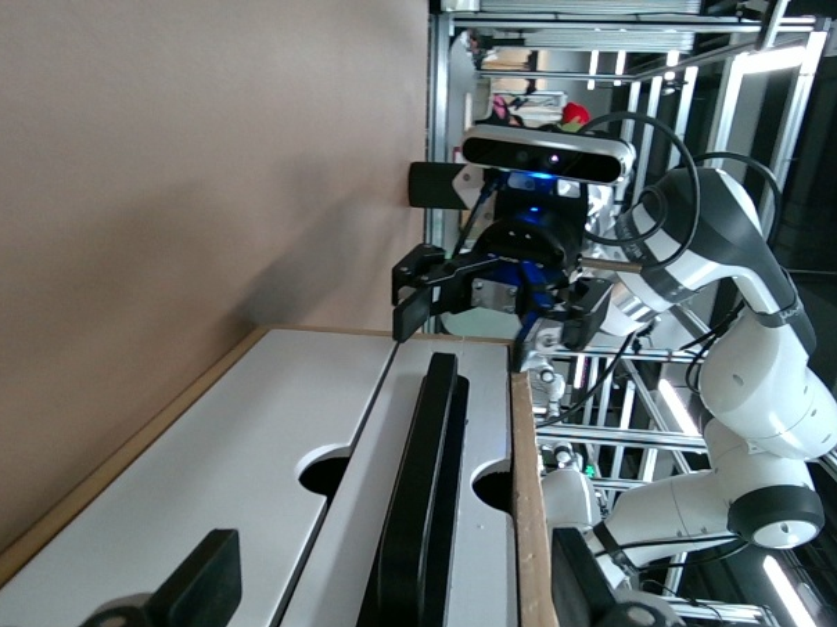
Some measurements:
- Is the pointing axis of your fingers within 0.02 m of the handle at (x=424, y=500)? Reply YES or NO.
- YES
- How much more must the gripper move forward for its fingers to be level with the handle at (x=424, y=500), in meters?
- 0.034 m
